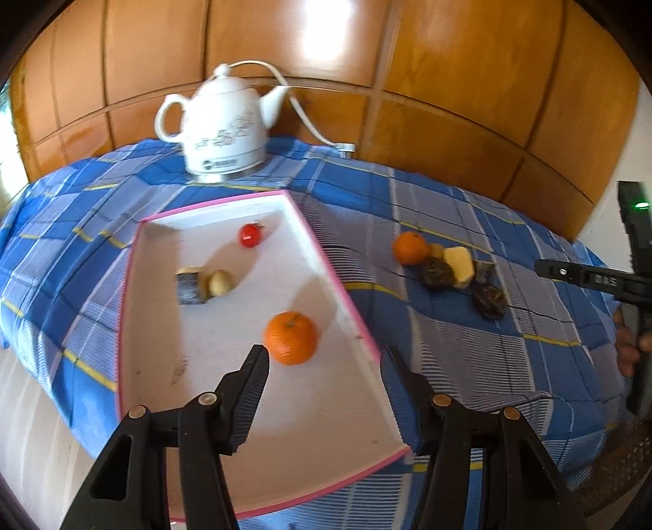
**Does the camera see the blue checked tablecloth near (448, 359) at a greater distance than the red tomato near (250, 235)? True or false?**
false

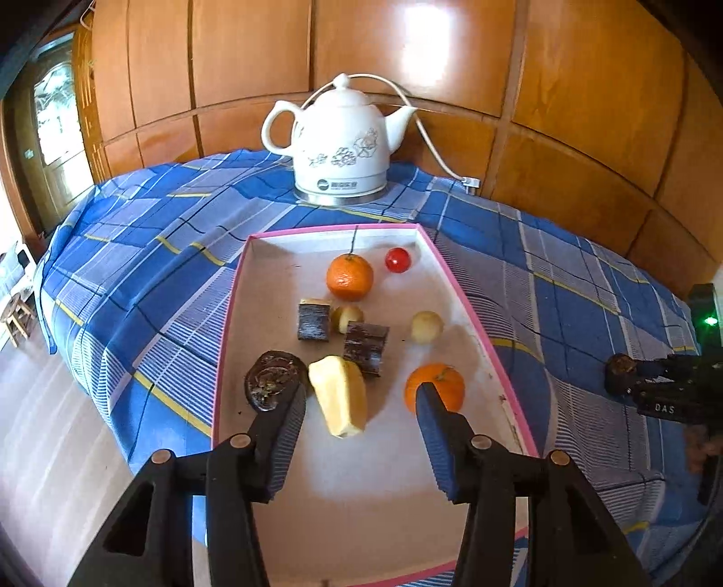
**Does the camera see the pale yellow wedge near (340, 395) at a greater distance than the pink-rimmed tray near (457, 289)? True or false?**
false

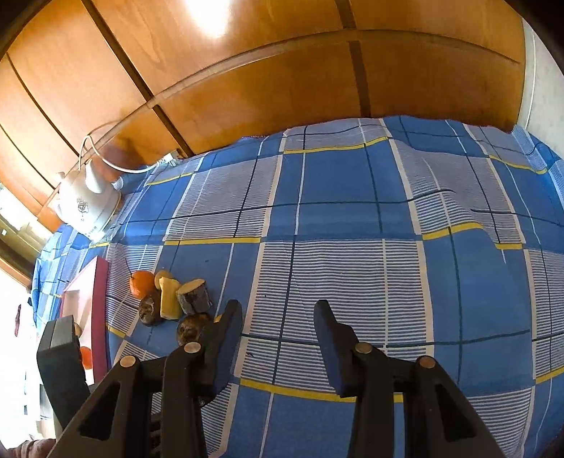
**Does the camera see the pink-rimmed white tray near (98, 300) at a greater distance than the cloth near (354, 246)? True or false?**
true

